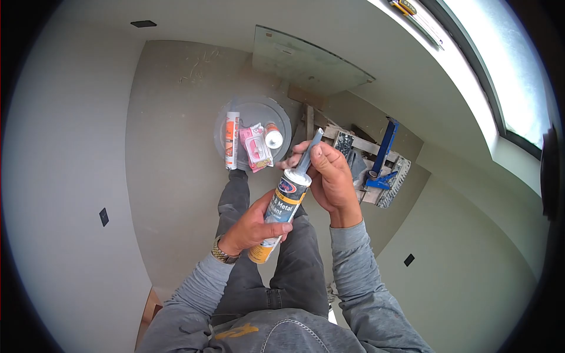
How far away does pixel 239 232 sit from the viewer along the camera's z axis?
1.023 ft

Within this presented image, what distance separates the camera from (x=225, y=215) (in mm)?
664

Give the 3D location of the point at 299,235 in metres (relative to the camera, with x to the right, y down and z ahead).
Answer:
(0.074, 0.231, 0.669)

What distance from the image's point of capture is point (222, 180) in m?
1.18

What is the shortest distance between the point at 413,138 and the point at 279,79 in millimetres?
1095

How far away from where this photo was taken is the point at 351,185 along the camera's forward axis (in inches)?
10.93

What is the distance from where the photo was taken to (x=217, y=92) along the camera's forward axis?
2.855 ft

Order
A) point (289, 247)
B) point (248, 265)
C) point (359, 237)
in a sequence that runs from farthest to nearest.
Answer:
point (289, 247) → point (248, 265) → point (359, 237)

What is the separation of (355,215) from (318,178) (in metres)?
0.09

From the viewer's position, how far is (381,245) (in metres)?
1.62

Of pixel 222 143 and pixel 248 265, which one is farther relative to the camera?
pixel 222 143

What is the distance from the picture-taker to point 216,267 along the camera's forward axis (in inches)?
12.10

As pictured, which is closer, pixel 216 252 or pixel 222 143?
pixel 216 252

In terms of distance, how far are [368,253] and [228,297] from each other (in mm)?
387

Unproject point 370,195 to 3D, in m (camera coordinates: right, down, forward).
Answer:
(0.383, 0.087, 0.700)

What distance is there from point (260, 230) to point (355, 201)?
169 millimetres

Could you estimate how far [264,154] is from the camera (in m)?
0.67

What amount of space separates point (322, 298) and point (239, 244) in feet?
1.23

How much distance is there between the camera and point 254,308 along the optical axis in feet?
1.30

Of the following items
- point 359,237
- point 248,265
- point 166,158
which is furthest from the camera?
point 166,158

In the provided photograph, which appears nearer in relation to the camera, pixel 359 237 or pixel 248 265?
pixel 359 237

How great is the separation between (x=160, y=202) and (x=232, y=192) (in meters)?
0.75

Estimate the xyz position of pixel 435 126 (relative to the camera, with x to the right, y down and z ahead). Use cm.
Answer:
(119.0, -37.3, 96.6)
